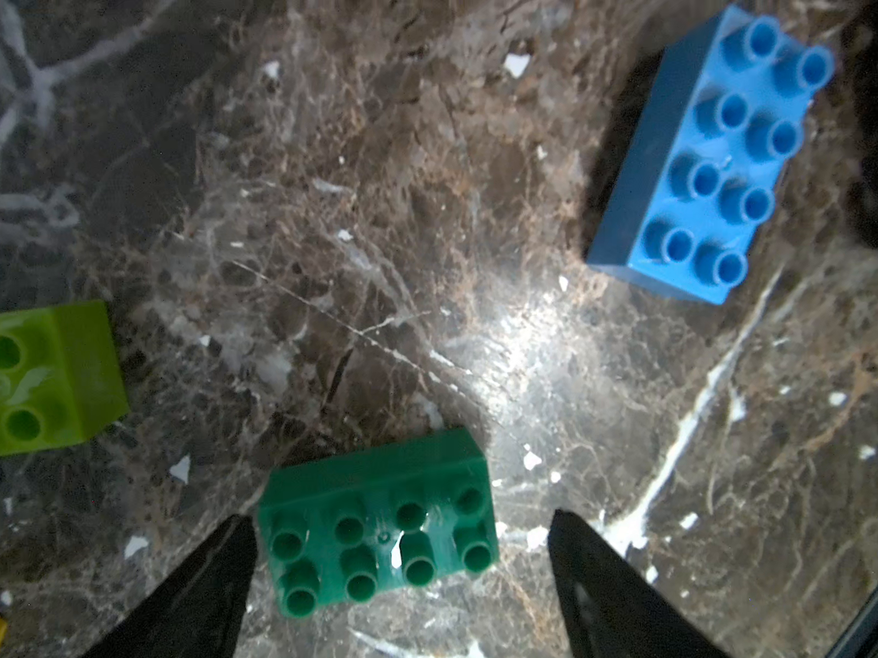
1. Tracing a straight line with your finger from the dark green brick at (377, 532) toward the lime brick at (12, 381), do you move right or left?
Left.
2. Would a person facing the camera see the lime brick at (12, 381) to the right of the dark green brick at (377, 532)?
Yes.
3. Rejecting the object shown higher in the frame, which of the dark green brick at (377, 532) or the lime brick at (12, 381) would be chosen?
The dark green brick.
